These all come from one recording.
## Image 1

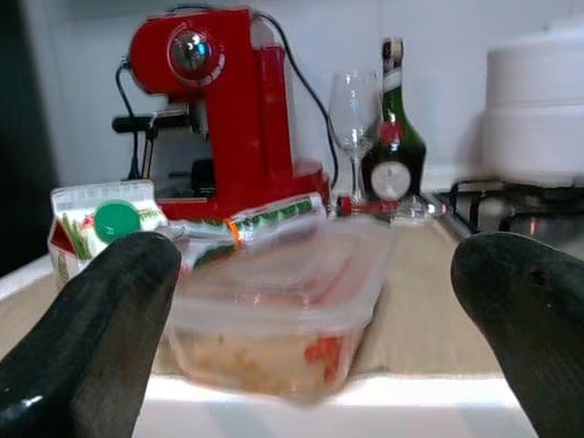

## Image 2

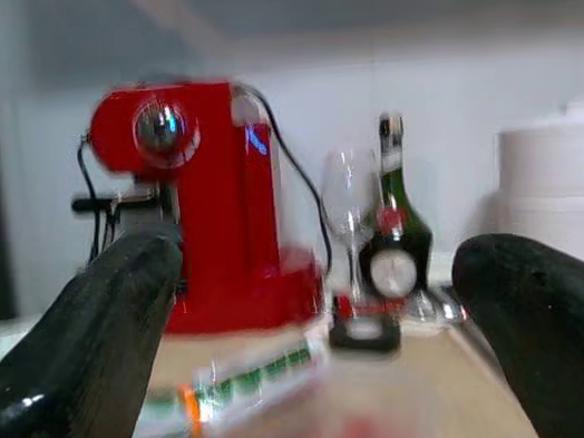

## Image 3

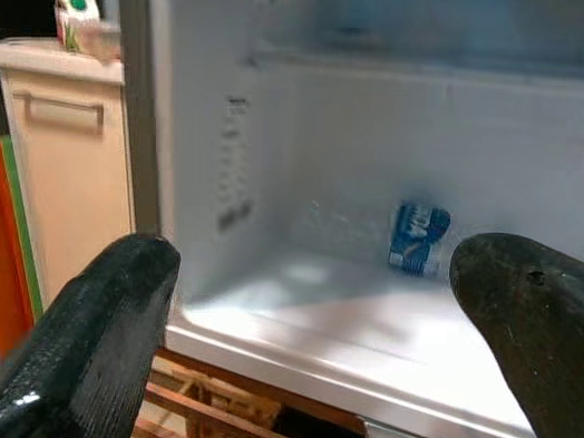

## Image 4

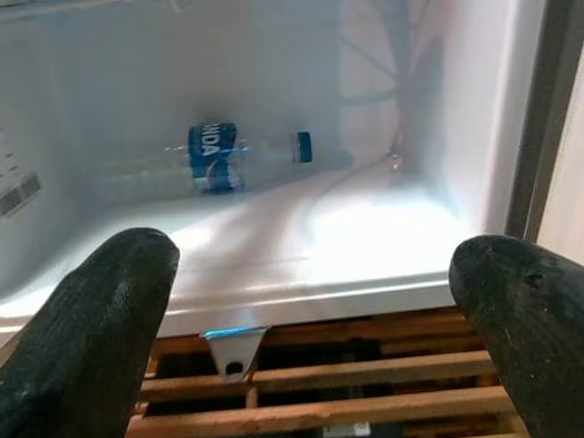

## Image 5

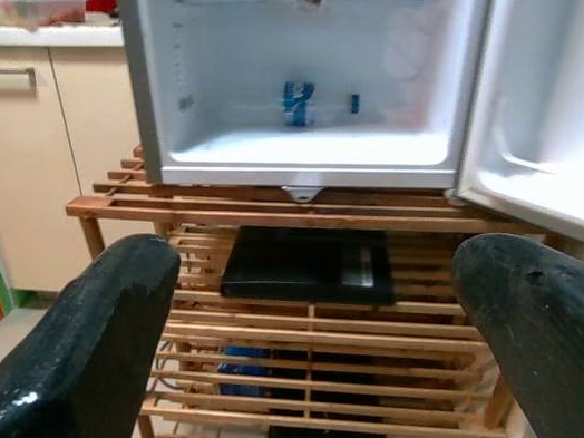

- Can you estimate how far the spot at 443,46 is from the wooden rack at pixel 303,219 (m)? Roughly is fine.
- 0.28 m
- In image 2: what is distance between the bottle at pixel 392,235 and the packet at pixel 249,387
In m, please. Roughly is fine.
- 0.39 m
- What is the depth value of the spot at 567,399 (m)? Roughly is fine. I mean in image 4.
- 0.07 m
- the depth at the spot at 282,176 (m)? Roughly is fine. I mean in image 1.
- 0.59 m
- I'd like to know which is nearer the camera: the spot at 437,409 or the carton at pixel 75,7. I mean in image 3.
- the spot at 437,409
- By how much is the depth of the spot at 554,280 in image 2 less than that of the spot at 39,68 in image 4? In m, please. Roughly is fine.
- 0.32 m
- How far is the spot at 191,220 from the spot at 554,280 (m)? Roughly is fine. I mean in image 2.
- 0.43 m
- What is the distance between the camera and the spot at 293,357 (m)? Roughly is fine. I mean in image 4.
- 0.32 m
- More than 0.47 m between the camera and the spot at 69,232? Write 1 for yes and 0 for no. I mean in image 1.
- 0
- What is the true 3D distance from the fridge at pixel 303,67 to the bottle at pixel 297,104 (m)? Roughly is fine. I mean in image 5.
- 0.06 m
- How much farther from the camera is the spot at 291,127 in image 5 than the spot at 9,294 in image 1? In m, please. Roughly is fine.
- 0.31 m
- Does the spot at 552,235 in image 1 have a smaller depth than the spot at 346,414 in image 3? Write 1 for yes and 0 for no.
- 0
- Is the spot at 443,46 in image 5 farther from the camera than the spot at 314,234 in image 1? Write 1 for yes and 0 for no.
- 1
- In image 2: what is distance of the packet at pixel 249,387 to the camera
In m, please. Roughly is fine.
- 0.20 m
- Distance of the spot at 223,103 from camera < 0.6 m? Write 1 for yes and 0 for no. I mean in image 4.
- 1
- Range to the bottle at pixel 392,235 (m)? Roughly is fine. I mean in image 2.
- 0.56 m
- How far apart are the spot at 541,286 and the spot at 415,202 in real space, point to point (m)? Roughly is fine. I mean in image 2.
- 0.59 m
